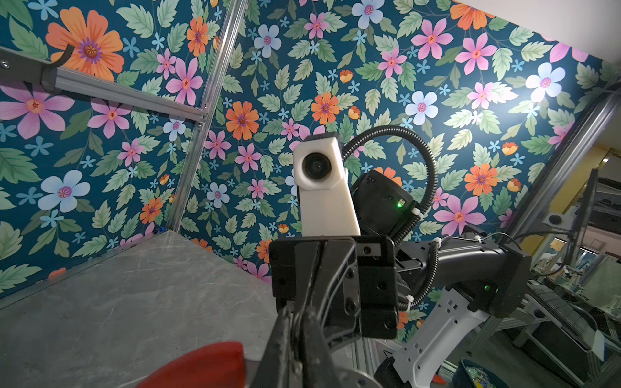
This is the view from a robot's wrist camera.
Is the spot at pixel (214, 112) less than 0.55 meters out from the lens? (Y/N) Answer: N
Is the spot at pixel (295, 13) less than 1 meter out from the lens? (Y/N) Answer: Y
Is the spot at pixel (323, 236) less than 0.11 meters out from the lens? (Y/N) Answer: N
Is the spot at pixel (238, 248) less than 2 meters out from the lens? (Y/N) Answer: Y
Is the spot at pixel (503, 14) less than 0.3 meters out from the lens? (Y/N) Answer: N
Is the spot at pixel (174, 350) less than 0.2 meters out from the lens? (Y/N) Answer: N
